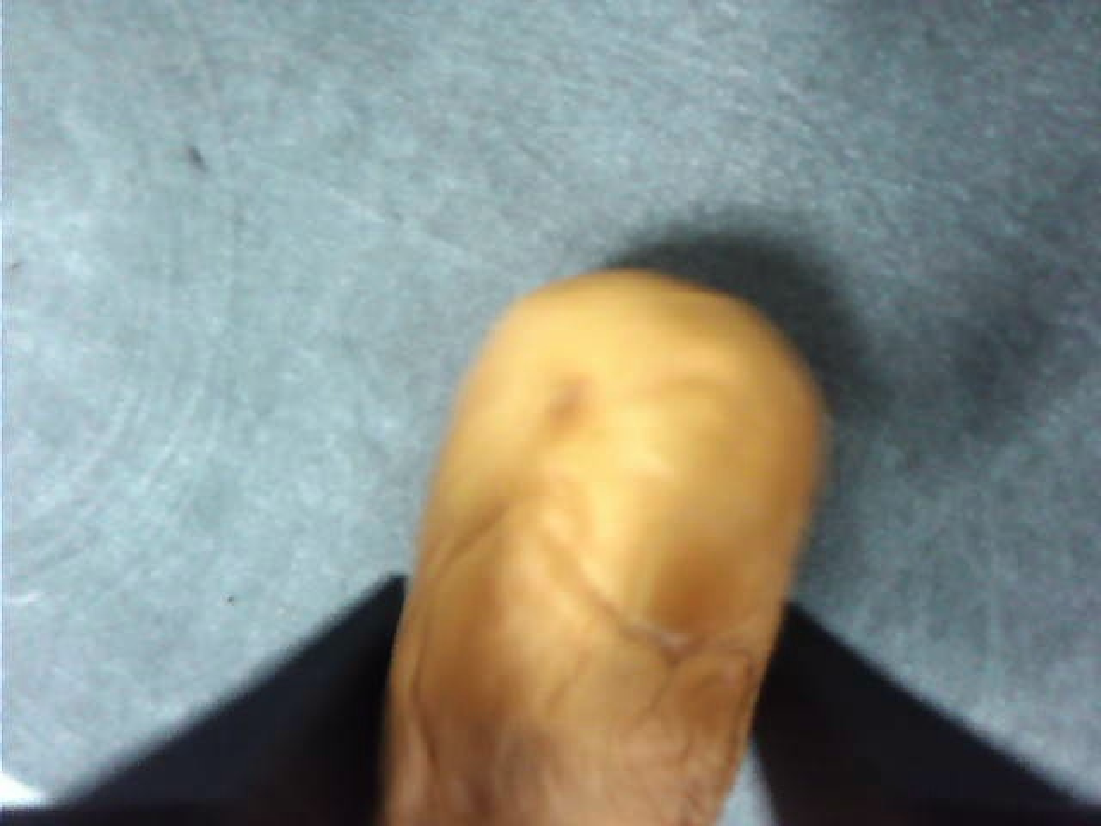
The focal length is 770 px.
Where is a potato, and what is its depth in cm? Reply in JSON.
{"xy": [621, 499], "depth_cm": 8.0}
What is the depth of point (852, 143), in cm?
11.4
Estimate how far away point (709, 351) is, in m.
0.09
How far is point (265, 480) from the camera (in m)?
0.14
